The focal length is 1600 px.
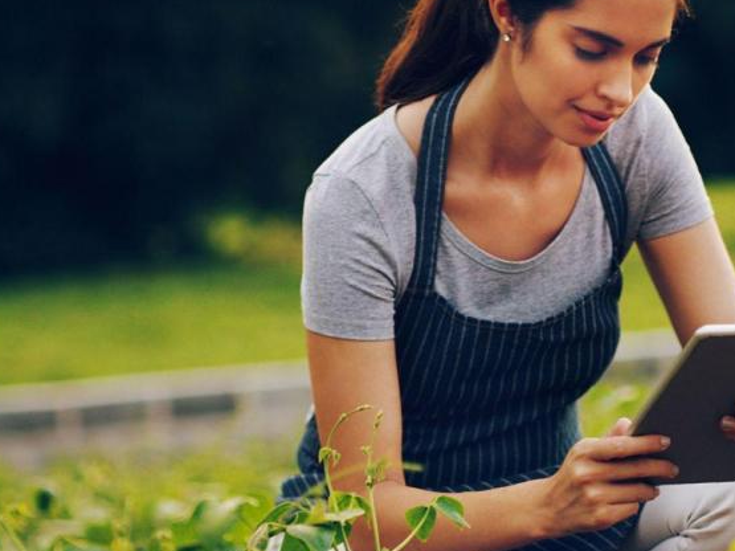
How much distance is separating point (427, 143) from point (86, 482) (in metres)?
1.44

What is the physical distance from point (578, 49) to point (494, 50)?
245 millimetres

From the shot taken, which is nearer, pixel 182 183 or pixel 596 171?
pixel 596 171

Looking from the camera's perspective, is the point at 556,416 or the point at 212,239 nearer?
the point at 556,416

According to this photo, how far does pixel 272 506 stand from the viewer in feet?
6.59

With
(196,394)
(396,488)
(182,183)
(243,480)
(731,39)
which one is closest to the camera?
(396,488)

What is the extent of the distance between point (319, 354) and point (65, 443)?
5.01 m

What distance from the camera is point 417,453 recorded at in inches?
91.3

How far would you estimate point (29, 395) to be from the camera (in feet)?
23.8

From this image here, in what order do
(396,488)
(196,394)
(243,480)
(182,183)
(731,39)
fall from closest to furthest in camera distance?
(396,488), (243,480), (196,394), (182,183), (731,39)

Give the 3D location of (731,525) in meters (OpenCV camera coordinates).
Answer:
(0.47, 0.32, 2.06)

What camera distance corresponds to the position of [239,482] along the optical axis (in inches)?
159

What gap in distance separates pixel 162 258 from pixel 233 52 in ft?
5.64

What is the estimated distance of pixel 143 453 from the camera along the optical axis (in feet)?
21.2

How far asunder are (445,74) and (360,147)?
0.23 metres

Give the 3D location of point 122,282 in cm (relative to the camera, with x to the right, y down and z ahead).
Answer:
(-174, 5, 1142)

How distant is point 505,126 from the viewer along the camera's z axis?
7.44 ft

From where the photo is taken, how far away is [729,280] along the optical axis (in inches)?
90.8

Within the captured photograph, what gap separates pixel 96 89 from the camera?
12.3 metres

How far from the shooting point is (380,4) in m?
14.2

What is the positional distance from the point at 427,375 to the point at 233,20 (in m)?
10.5

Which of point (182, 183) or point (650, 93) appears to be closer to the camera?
point (650, 93)

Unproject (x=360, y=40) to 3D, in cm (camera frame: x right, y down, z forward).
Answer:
(-6, -209, 1425)
